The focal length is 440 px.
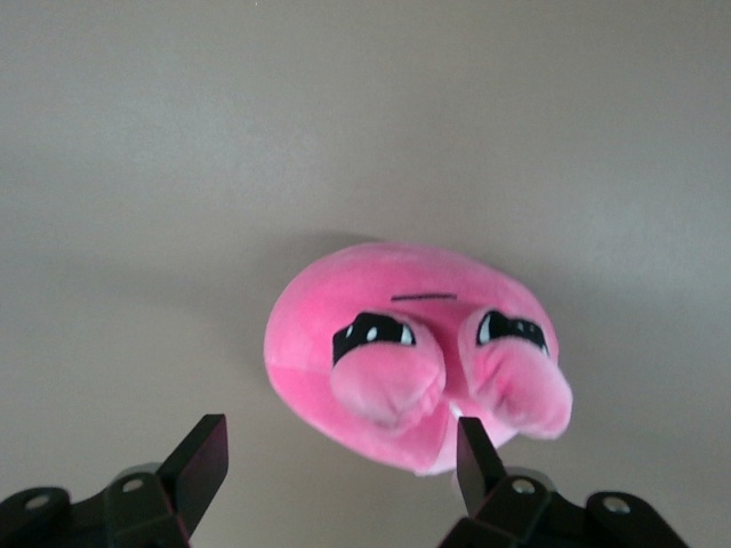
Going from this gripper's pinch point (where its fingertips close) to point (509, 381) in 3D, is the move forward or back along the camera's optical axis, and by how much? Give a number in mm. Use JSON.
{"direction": "forward", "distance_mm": 21}

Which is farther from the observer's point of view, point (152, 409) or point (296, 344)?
point (152, 409)

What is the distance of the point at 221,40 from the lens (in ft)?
1.085

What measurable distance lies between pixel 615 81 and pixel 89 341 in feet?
1.549

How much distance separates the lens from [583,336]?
1.219 ft

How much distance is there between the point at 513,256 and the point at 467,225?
4.6 centimetres

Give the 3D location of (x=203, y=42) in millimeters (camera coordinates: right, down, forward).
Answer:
(-125, -178, 331)

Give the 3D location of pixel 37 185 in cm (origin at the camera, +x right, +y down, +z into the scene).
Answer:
(-26.3, -7.4, 34.7)

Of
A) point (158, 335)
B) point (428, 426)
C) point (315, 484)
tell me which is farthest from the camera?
point (315, 484)

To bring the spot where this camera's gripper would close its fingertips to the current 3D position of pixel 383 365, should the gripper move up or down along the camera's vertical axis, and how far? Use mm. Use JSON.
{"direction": "up", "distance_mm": 26}

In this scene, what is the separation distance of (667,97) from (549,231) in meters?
0.135

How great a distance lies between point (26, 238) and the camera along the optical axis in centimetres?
35.4

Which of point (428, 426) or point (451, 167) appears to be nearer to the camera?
point (428, 426)

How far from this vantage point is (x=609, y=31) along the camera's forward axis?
0.333m

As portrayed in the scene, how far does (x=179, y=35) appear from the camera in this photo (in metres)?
0.330

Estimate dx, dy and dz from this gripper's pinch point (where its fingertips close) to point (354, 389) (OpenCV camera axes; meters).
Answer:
(0.004, -0.015, 0.023)

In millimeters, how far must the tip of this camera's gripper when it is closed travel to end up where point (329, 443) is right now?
237

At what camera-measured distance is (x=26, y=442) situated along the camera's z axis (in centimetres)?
38.3

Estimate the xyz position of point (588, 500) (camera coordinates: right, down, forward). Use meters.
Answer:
(0.051, 0.051, 0.102)

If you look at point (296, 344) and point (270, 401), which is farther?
point (270, 401)

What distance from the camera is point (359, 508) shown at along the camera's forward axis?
39.6 cm

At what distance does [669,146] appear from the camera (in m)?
0.347

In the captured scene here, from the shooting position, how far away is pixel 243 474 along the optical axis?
38.9 cm

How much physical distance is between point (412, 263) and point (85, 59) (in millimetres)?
298

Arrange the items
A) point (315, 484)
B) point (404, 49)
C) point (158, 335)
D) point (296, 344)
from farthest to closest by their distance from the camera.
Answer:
point (315, 484), point (158, 335), point (404, 49), point (296, 344)

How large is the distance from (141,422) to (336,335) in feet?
0.862

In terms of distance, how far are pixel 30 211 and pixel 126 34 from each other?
0.158 metres
